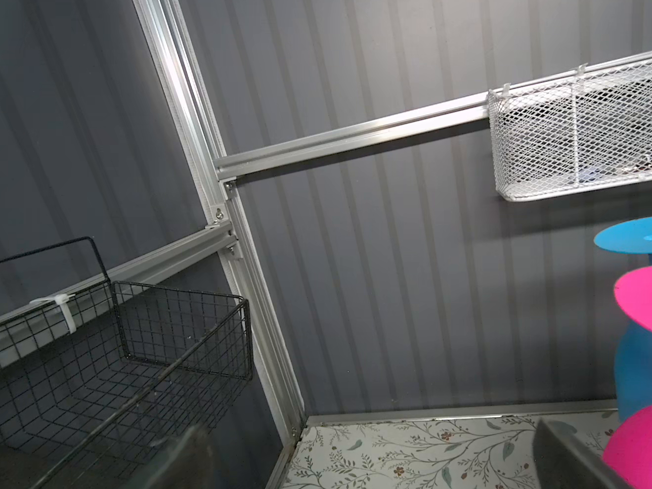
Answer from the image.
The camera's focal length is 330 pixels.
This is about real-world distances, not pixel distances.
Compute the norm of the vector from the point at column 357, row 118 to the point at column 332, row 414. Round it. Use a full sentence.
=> The distance of the point at column 357, row 118 from the point at column 332, row 414 is about 53 cm.
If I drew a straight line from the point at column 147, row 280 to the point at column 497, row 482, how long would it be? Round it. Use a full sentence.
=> The real-world distance between the point at column 147, row 280 and the point at column 497, row 482 is approximately 51 cm.
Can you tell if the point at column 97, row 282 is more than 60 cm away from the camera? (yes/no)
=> No
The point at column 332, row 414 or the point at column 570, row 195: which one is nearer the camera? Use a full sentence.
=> Of the point at column 332, row 414 and the point at column 570, row 195, the shallower in depth is the point at column 570, row 195.
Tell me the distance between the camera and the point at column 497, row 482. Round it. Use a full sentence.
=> The camera depth at the point at column 497, row 482 is 42 cm.
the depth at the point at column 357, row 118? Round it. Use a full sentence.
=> The picture puts the point at column 357, row 118 at a depth of 49 cm.
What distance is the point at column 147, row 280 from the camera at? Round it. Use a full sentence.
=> The point at column 147, row 280 appears at a camera distance of 43 cm.
